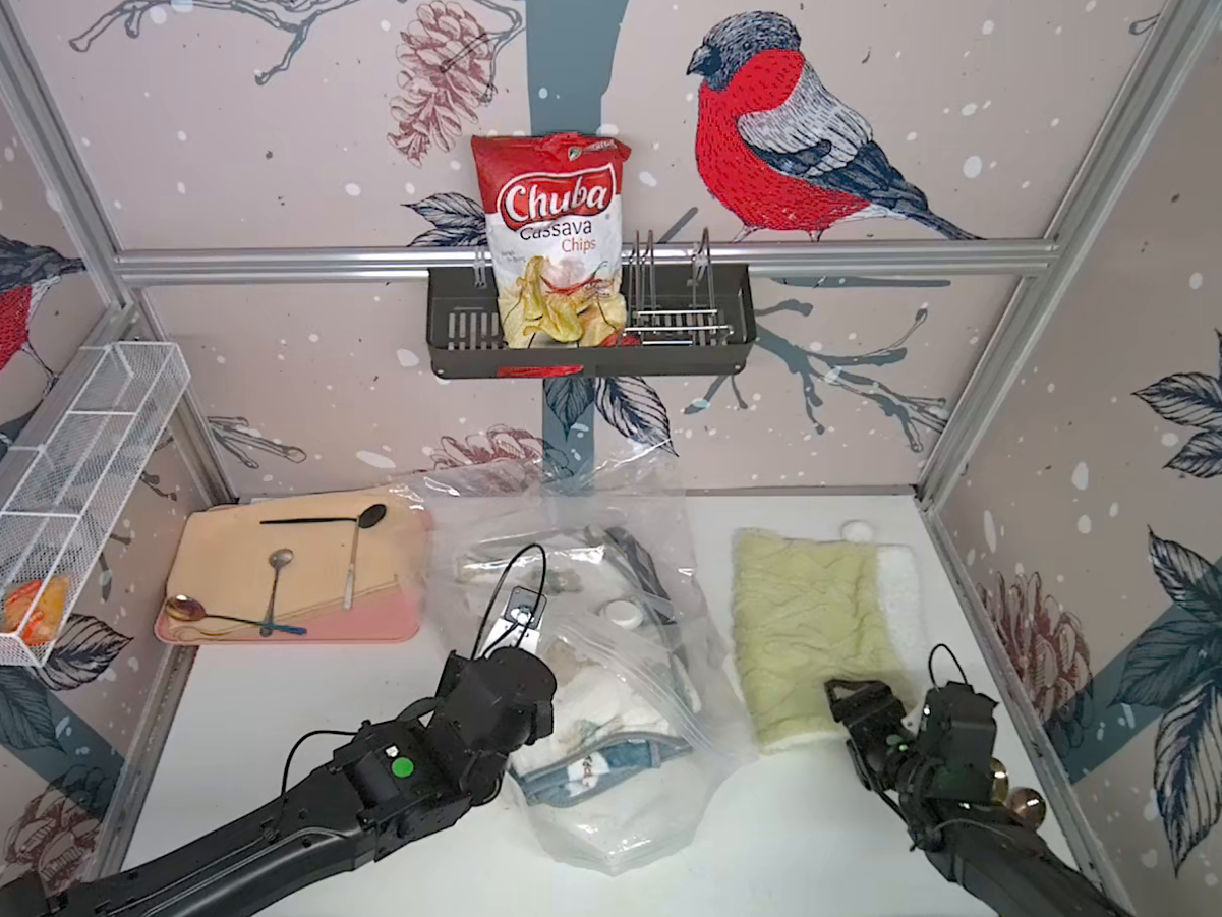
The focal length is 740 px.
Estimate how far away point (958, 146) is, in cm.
86.9
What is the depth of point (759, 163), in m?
0.898
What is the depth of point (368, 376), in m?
1.126
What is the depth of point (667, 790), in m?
0.901
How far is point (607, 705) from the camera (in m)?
0.858
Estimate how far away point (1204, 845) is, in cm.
78.6
